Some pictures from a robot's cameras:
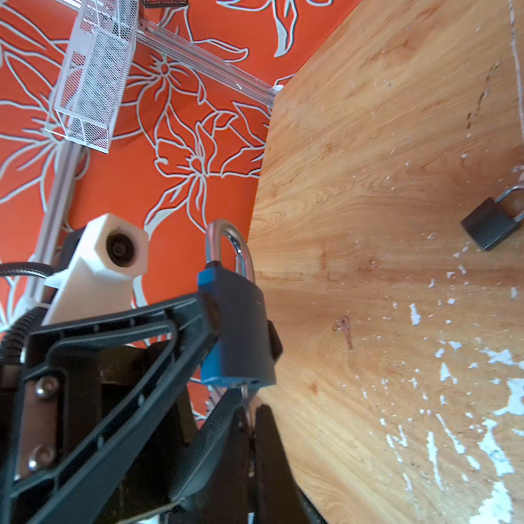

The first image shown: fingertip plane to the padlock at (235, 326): 14 mm
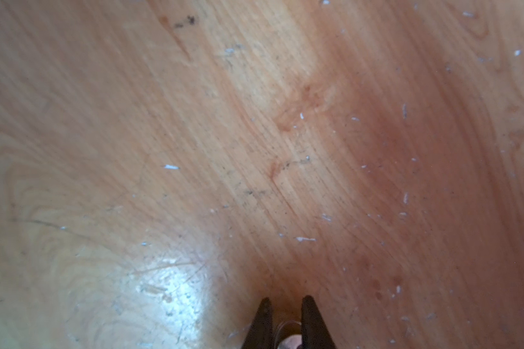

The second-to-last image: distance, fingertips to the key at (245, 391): 8 mm
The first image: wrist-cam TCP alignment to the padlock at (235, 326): left by 5 mm, then up by 24 mm
